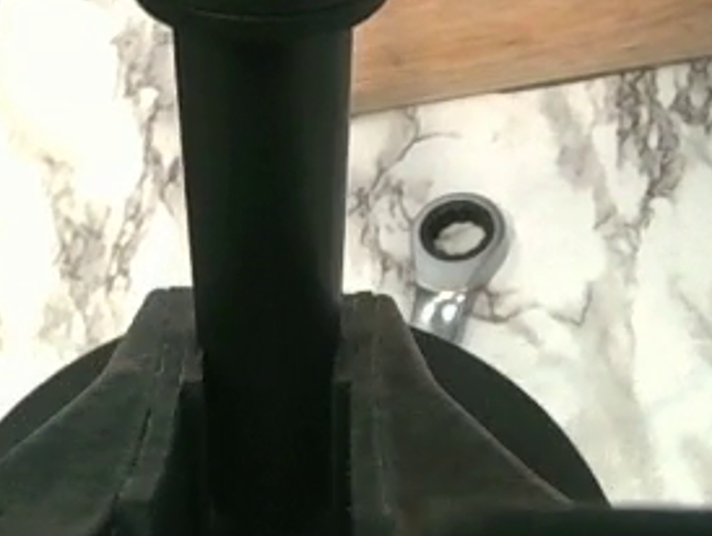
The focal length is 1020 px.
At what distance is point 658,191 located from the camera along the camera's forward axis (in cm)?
39.0

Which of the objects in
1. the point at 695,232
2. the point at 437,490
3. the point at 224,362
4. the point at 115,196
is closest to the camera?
the point at 437,490

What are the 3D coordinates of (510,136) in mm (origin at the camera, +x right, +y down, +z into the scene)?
(64, -54, 421)

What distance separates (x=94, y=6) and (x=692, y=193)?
0.325 metres

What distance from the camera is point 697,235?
37.5 centimetres

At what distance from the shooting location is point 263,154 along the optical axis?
3.63 inches

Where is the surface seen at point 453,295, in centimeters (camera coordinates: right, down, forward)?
(3.5, 0.9, 37.7)

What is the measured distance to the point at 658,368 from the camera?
0.352 metres

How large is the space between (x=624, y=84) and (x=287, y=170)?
35.4 cm

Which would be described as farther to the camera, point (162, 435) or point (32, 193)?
point (32, 193)

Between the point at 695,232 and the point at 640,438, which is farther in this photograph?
the point at 695,232

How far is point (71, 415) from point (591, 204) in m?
0.320

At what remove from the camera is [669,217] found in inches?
15.04

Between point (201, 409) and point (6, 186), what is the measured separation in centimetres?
40.1

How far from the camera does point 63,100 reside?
49.9 centimetres

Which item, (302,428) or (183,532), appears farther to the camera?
(302,428)

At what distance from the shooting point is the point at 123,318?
0.417 m

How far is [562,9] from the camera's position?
43.3 cm

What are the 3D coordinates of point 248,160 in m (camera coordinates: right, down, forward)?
(-0.010, -0.010, 0.093)

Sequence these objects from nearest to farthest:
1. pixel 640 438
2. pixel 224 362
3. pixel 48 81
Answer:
pixel 224 362
pixel 640 438
pixel 48 81

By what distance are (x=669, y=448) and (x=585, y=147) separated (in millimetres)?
128

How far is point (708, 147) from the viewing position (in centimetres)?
39.4

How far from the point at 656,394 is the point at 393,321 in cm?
24.0
